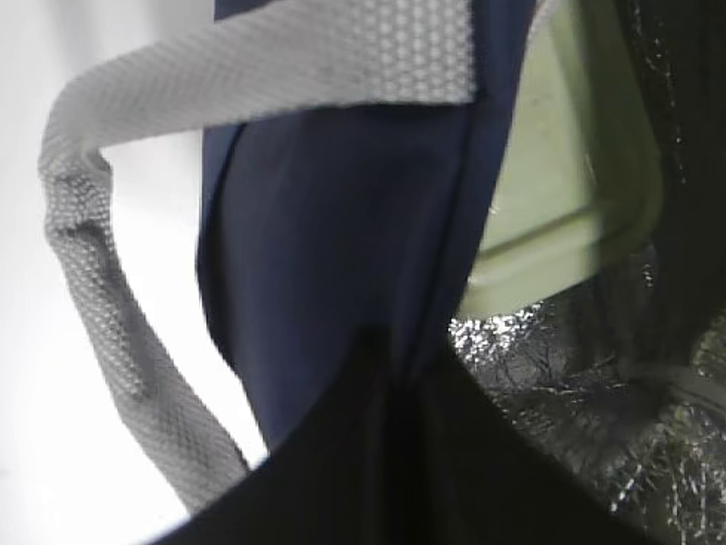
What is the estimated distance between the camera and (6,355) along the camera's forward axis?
30.6cm

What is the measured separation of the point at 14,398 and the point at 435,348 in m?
0.26

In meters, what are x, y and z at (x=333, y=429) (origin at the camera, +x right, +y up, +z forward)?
(-0.003, -0.018, 0.086)

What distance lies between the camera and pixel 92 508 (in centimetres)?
32.5

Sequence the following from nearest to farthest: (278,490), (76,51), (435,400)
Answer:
(278,490) → (435,400) → (76,51)

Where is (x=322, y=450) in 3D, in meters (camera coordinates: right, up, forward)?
(-0.004, -0.019, 0.082)

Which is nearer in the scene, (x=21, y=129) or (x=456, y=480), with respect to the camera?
(x=456, y=480)

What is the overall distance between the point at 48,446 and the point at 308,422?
0.27 m

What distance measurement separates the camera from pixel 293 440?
0.276 ft

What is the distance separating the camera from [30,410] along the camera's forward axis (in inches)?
12.28

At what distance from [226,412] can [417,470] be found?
0.24 m

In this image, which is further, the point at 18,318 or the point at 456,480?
the point at 18,318

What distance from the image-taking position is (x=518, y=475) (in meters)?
0.08

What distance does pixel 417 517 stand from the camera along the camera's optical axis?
10.1 cm

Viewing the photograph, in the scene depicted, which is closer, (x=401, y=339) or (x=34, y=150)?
(x=401, y=339)

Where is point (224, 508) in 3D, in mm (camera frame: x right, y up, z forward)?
(-13, -22, 69)

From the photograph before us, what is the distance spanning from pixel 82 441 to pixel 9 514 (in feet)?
0.14

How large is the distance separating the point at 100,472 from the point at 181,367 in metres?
0.06

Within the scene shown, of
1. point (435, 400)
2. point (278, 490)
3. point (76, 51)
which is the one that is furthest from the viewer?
point (76, 51)

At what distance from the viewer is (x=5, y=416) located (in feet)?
1.02

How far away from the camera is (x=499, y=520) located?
68 millimetres

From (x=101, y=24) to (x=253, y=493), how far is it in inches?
10.12

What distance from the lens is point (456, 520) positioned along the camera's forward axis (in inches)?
2.69
